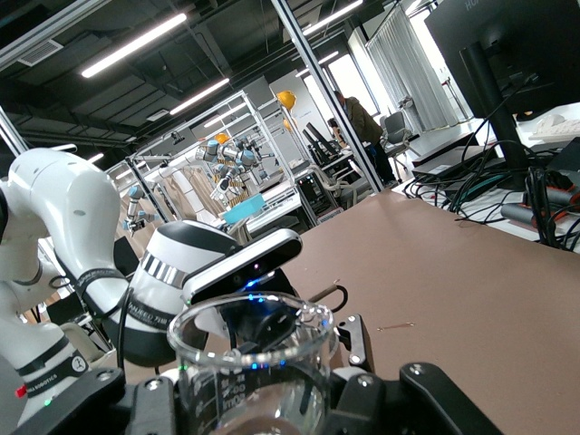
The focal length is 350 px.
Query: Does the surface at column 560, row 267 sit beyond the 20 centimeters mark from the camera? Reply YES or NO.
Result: YES
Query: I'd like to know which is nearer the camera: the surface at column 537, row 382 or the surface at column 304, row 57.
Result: the surface at column 537, row 382
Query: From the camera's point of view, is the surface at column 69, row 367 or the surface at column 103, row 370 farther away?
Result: the surface at column 69, row 367
